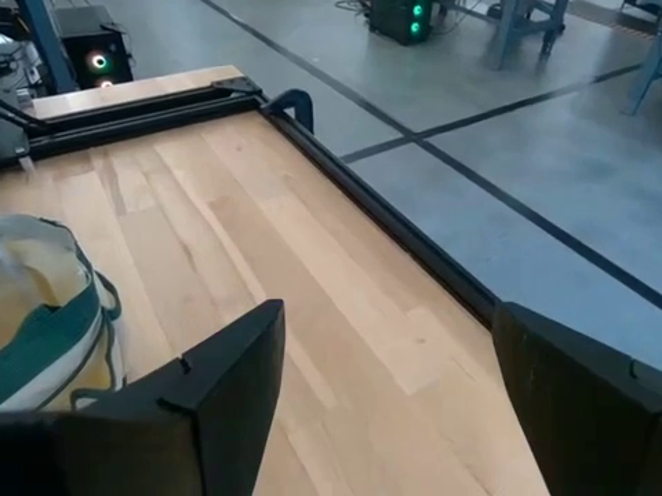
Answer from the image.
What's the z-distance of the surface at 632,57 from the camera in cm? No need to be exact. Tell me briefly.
Approximately 333 cm.
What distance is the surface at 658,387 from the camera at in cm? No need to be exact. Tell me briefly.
About 6 cm.
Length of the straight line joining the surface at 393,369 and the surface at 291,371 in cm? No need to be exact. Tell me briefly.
~8 cm
